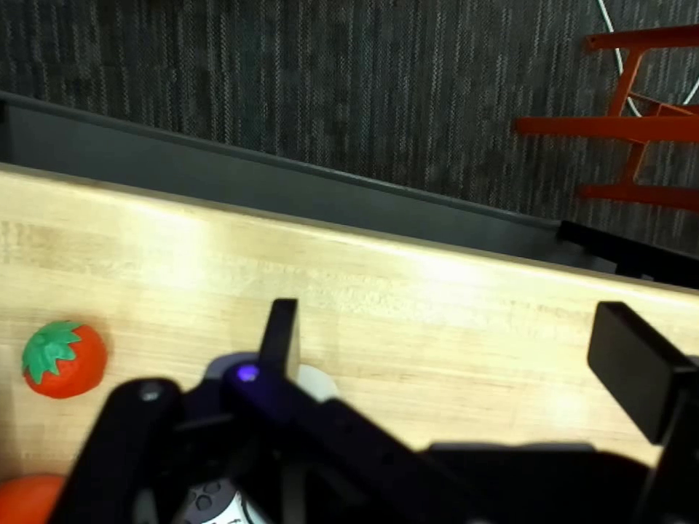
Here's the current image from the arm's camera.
More than 3000 mm between the camera and the spot at [396, 142]? Write 1 for yes and 0 for no.
Answer: 0
depth from camera for the spot at [15, 399]
I need it in mm.
Answer: 353 mm
Distance of the spot at [6, 451] from the lens, in mm?
Answer: 361 mm
Estimate how far from the lens the spot at [684, 138] is. I need it in mm.
Answer: 931 mm
please estimate depth for the spot at [337, 274]
I need it in mm.
Answer: 370 mm
